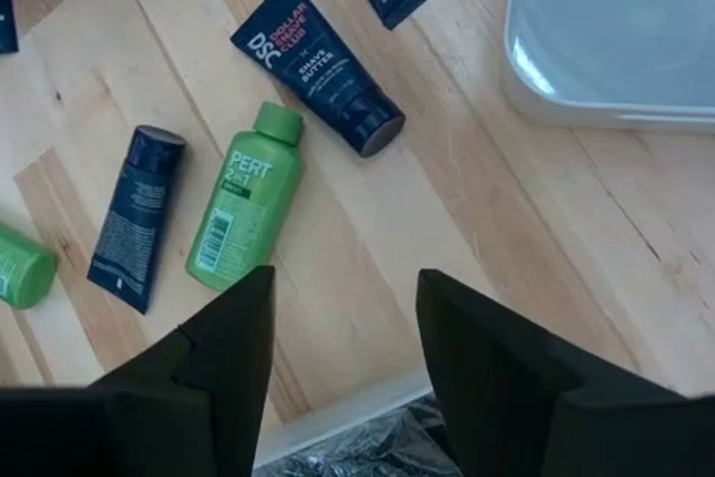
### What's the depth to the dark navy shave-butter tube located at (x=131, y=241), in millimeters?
277

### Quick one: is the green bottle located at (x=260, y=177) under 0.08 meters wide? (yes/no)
Yes.

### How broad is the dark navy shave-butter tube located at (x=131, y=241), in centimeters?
3.3

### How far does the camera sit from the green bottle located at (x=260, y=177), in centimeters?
24.6

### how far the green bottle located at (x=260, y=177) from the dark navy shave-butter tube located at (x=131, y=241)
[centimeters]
8.7

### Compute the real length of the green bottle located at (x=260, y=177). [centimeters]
9.6

